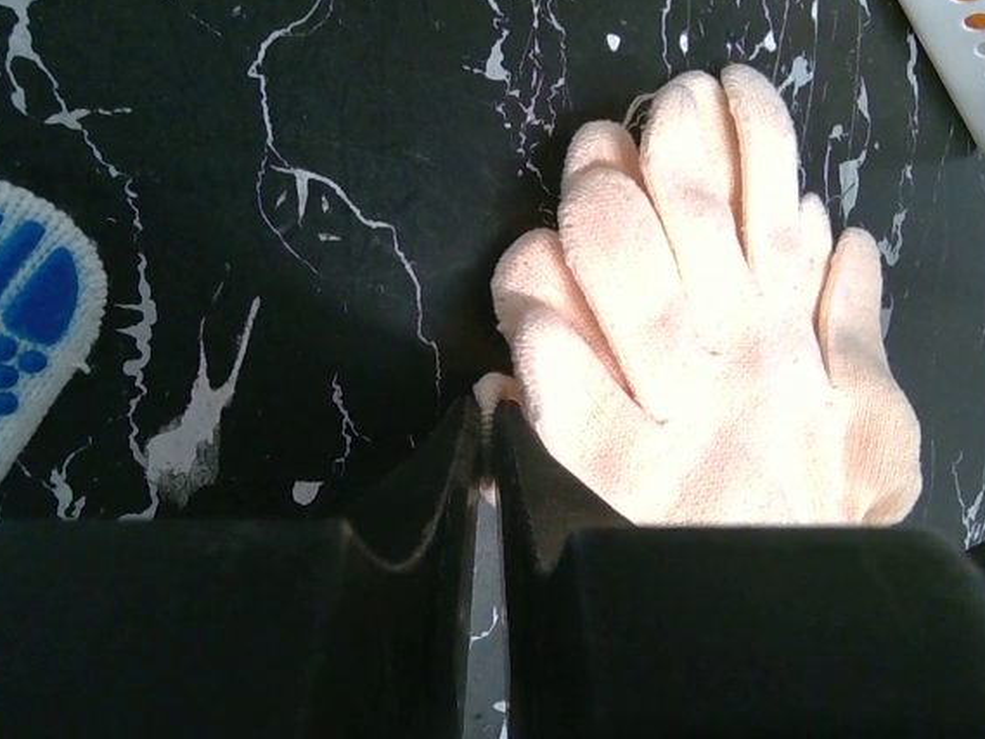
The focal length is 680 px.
Only counting the approach direction, the cream glove at pixel (684, 385) is forward of the fingertip plane by 2 cm.
To be in line with the cream glove at pixel (684, 385), the fingertips should slide 5 cm right.
